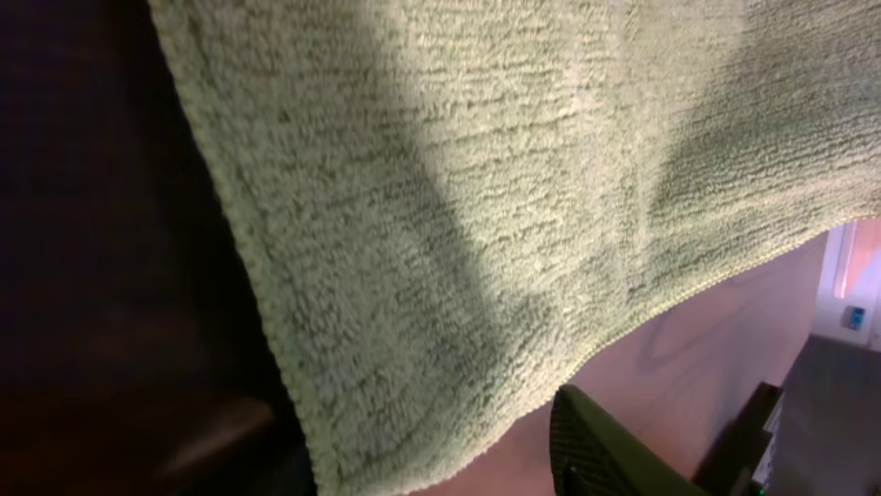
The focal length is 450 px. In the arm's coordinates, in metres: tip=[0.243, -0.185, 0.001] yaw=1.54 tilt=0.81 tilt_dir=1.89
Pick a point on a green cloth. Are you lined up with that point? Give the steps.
Green cloth: pixel (505, 167)
Going straight down, the gripper lands at: (436, 406)
Error right in the image ≈ 0.027 m
Error up in the image ≈ 0.050 m
Image right, in the arm's axes = (cos(yaw), sin(yaw)) = (cos(1.54), sin(1.54)) = (0.031, 1.000)
Image up, in the arm's axes = (-sin(yaw), cos(yaw)) = (-1.000, 0.031)
Move = error right × image right + error up × image up = 0.027 × (0.031, 1.000) + 0.050 × (-1.000, 0.031) = (-0.049, 0.029) m
Target = tip + move = (0.243, -0.185) + (-0.049, 0.029) = (0.194, -0.156) m
Distance to move = √((-0.049)² + 0.029²) = 0.057 m
Lined up (within 0.02 m)? 0.057 ≥ 0.02, so no
